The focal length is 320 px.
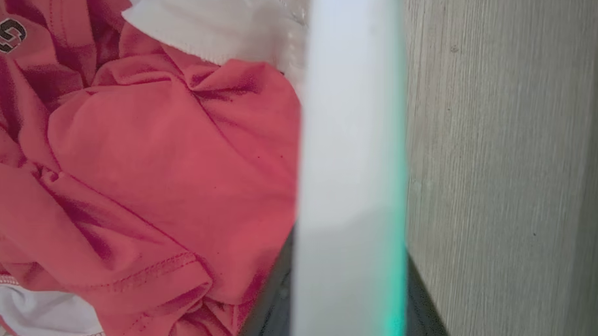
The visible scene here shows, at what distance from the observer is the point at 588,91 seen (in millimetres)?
224

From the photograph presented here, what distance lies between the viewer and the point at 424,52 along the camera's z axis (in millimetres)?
259

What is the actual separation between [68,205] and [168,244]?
0.054 metres

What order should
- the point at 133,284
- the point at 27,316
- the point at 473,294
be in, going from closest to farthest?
the point at 133,284
the point at 27,316
the point at 473,294

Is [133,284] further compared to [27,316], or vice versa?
[27,316]

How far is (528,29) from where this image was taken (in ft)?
0.768

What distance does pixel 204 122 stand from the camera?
6.72 inches

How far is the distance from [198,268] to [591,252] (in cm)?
29.0

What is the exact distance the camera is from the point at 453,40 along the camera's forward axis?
252 mm

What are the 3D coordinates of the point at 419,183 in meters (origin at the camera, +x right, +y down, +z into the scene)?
(0.103, 0.014, 0.267)

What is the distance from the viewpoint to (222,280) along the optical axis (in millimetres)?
182

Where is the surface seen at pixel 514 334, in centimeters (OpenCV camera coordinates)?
(17.5, 13.6, 25.1)

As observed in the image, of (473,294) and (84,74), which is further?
(473,294)

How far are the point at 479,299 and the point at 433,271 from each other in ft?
0.138

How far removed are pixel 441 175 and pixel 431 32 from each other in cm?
12.4

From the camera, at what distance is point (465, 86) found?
0.251 m

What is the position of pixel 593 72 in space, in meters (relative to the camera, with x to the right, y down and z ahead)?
(0.234, -0.076, 0.222)

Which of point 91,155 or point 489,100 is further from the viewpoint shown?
point 489,100

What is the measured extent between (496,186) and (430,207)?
0.056 meters

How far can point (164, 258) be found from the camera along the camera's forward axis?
179mm

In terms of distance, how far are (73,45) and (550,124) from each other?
0.338m

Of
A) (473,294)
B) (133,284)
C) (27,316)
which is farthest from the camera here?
(473,294)

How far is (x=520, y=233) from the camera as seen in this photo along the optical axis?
9.68 inches
